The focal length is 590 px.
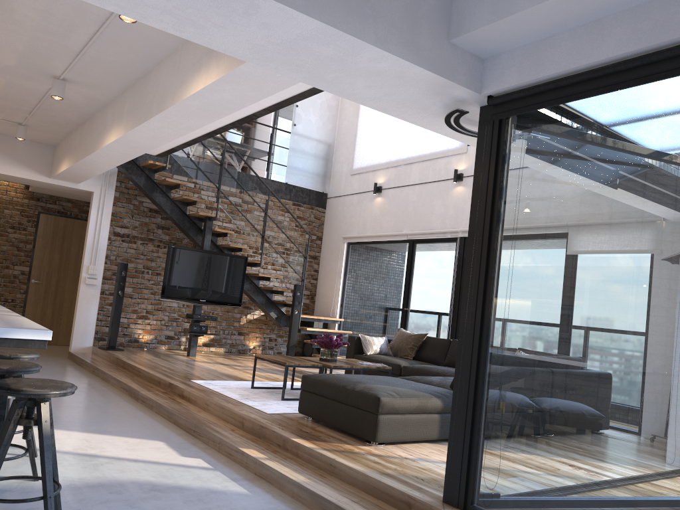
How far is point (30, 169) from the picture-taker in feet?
25.7

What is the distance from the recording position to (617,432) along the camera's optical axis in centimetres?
234

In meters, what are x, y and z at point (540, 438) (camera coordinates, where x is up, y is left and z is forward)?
(-0.78, -0.89, 2.62)

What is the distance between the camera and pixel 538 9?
2452 mm

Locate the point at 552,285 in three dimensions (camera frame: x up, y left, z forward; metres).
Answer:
(-0.10, -0.96, 2.67)

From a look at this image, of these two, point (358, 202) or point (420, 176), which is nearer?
point (420, 176)

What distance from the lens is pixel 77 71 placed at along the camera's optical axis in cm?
502

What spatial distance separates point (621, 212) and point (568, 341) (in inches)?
23.3

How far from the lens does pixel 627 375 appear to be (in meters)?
2.34

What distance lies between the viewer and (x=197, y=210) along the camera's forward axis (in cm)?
921

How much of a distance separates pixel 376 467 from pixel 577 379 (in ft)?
4.76

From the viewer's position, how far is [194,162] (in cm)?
815

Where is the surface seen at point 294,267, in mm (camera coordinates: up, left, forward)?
(-50, 705, 9129)

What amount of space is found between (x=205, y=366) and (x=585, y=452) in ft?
18.5

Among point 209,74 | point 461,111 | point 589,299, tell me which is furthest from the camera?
point 209,74

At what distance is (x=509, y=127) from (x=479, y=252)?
65cm

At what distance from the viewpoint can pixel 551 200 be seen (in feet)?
8.98

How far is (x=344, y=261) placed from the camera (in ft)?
32.9

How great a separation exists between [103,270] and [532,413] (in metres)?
7.15

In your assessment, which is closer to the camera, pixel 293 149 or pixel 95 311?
pixel 95 311

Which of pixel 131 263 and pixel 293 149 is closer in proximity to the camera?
pixel 131 263

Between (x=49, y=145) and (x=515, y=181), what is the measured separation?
7066 millimetres

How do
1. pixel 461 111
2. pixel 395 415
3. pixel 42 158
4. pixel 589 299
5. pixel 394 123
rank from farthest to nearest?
pixel 394 123 > pixel 42 158 > pixel 395 415 > pixel 461 111 > pixel 589 299
